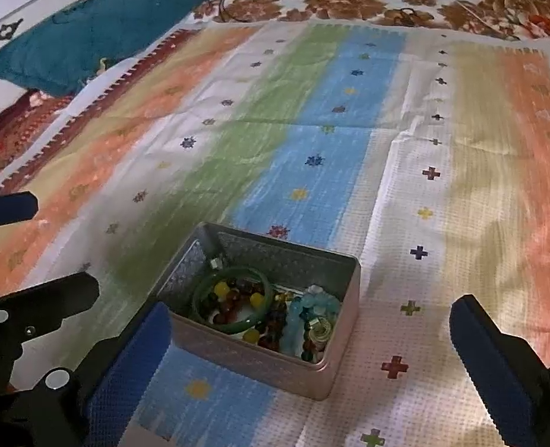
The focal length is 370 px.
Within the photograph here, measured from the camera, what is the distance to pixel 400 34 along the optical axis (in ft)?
2.122

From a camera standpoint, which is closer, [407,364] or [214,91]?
[407,364]

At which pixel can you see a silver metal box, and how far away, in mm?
(258, 355), 224 mm

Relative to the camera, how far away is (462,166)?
14.70 inches

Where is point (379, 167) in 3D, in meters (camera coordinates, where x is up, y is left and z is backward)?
(0.063, -0.118, -0.399)

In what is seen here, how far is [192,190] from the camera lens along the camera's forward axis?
42.6 centimetres

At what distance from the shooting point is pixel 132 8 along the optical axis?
80.0 cm

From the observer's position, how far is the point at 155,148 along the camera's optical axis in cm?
50.1

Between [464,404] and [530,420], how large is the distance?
7.79 inches

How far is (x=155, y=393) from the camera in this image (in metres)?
0.264

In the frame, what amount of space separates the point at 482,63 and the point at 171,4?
2.677 feet

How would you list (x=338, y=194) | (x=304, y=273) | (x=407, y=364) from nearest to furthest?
(x=407, y=364)
(x=304, y=273)
(x=338, y=194)

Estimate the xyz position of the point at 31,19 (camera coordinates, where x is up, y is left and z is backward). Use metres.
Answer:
(0.590, 0.761, -0.796)

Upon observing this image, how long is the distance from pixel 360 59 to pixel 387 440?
582 millimetres

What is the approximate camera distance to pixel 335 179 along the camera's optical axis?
0.403 meters

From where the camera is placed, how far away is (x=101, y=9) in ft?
2.538

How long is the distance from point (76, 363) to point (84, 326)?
0.128ft

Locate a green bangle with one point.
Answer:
(205, 293)

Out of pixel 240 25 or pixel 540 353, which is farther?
pixel 240 25

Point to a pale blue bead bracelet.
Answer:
[293,328]
